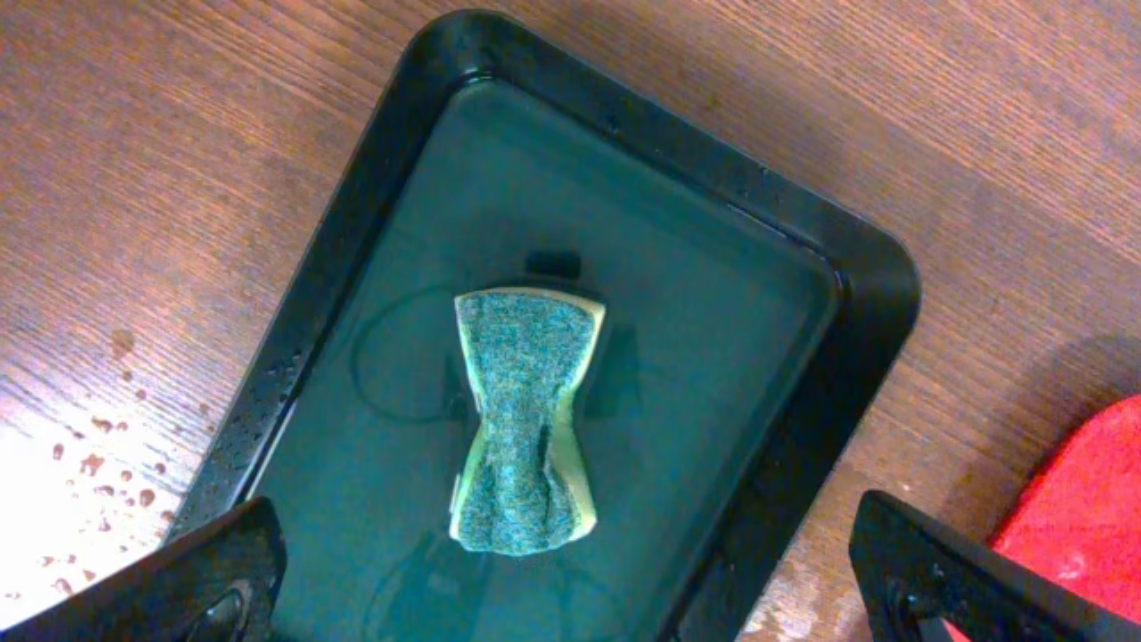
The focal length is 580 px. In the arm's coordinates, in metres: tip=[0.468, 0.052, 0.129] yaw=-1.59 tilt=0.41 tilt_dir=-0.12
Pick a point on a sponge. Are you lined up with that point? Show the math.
Sponge: pixel (528, 329)
Spot straight below the gripper: (554, 403)
Error right in the picture ≈ -0.010 m
Error up in the picture ≈ 0.027 m
Picture right, in the arm's axes = (cos(yaw), sin(yaw)) = (cos(-1.59), sin(-1.59)) = (-0.019, -1.000)
Picture up, in the arm's axes = (-sin(yaw), cos(yaw)) = (1.000, -0.019)
Move = error right * picture right + error up * picture up = -0.010 * (-0.019, -1.000) + 0.027 * (1.000, -0.019) = (0.027, 0.009) m
New position = tip + move = (0.468, 0.052) + (0.027, 0.009) = (0.495, 0.061) m
Length of the move = sqrt(0.027^2 + 0.009^2) = 0.028 m
Lined up (within 0.02 m)? 0.028 >= 0.02, so no
